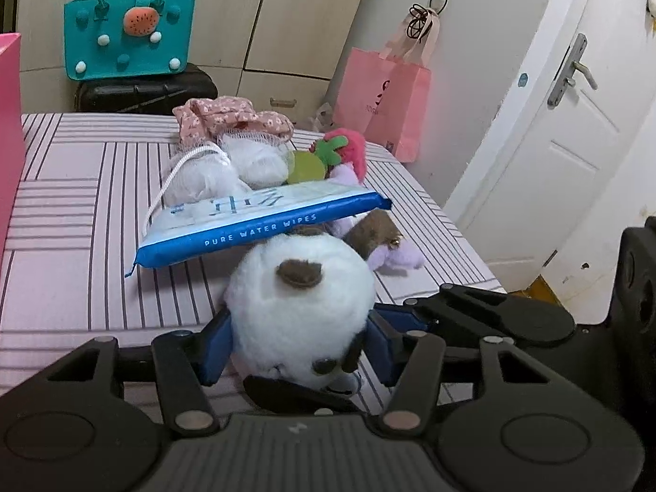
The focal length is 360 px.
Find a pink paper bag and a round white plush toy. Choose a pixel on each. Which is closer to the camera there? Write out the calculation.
Pink paper bag: pixel (387, 99), depth: about 87.8 cm
Round white plush toy: pixel (299, 302), depth: about 13.0 cm
Compare the depths: 13.0 < 87.8
Closer: round white plush toy
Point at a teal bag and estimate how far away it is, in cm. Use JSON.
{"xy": [127, 41], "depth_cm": 64.0}
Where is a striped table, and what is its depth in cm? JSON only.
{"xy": [68, 237], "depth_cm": 19.6}
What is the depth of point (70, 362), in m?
0.075
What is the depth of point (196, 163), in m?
0.237
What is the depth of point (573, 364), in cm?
10.9
